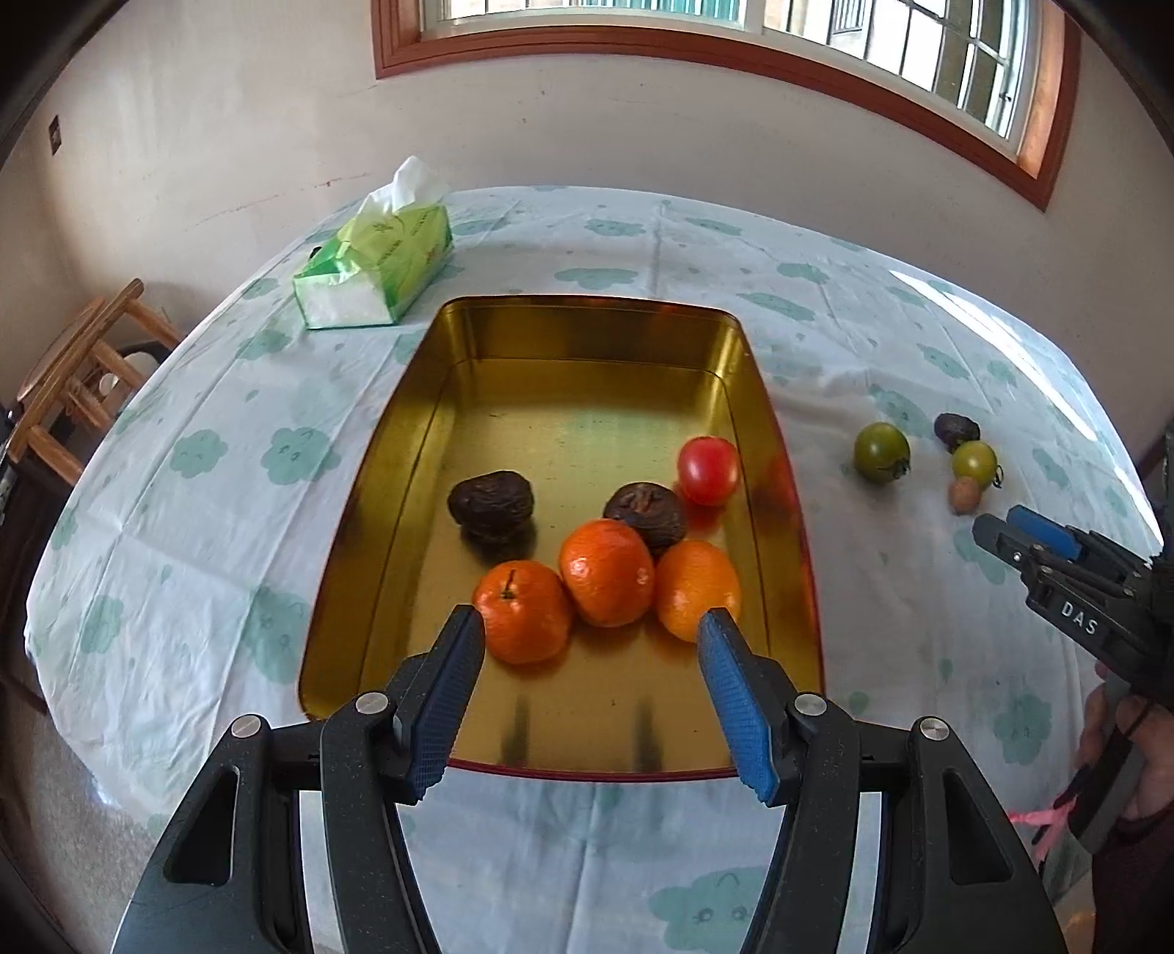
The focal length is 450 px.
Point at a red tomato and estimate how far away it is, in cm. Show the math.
Position in the image: (706, 465)
Opposite edges: (708, 436), (708, 505)
Size in pixels = 505 - 436 = 69 px
True size ~ 3.3 cm
Distance from the camera = focal length * true size / size in pixels = 450 * 3.3 / 69 = 21.5 cm
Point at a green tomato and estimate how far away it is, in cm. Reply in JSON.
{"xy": [882, 448], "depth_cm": 21.6}
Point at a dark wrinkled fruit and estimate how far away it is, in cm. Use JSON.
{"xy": [650, 508], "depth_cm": 19.4}
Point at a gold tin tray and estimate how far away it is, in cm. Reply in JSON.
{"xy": [585, 395], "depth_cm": 26.2}
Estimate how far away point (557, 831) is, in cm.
13.6
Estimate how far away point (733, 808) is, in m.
0.141
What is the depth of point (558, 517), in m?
0.215
